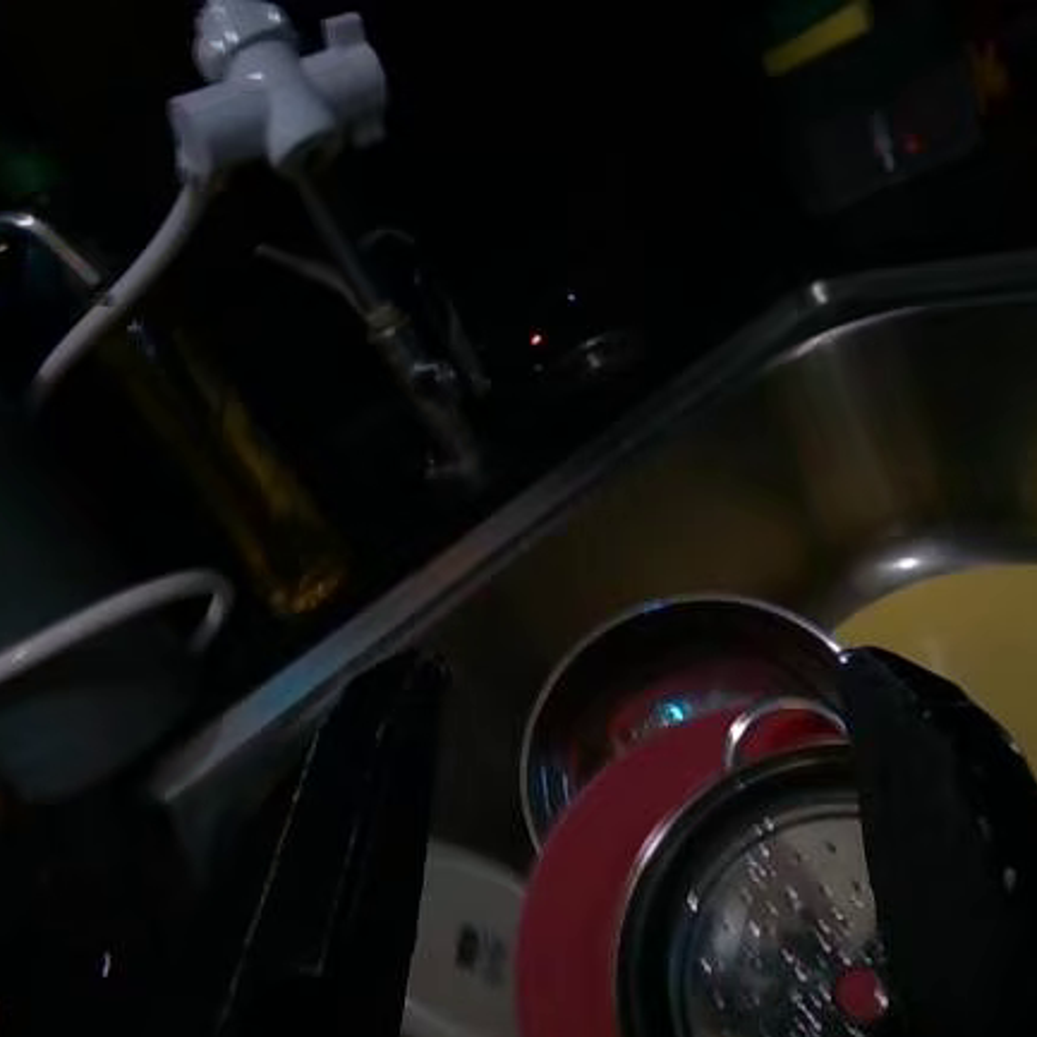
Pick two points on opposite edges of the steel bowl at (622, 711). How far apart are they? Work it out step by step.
True size ≈ 14.8 cm
Opposite edges: (520, 760), (810, 622)
Apparent size = √((810 - 520)² + (760 - 622)²) = 321 px
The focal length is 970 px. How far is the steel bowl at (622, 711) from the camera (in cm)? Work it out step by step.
Distance from the camera = focal length · true size / apparent size = 970 · 14.8 / 321 = 44.7 cm
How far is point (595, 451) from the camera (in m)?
0.568
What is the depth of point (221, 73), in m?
0.352
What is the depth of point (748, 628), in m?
0.463
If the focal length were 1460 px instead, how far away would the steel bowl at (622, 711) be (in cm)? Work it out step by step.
Distance from the camera = focal length · true size / apparent size = 1460 · 14.8 / 321 = 67.3 cm
